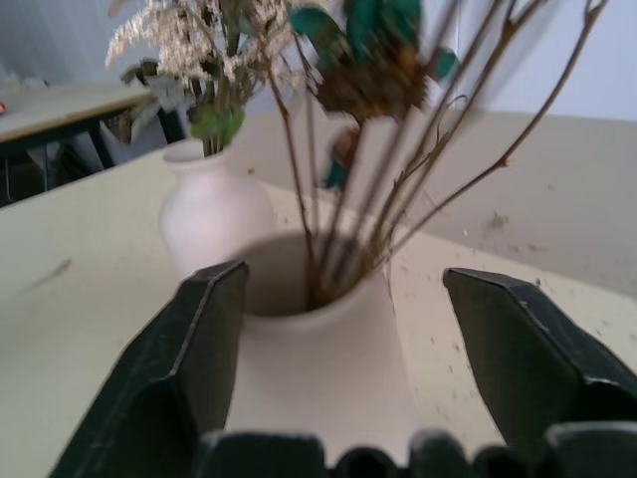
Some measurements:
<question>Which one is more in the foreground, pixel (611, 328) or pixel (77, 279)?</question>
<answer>pixel (611, 328)</answer>
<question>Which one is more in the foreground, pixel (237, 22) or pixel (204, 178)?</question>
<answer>pixel (237, 22)</answer>
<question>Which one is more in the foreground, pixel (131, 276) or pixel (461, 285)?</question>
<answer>pixel (461, 285)</answer>
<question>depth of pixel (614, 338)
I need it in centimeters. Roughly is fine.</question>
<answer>26</answer>
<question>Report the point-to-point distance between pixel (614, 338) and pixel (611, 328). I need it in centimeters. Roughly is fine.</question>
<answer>1</answer>
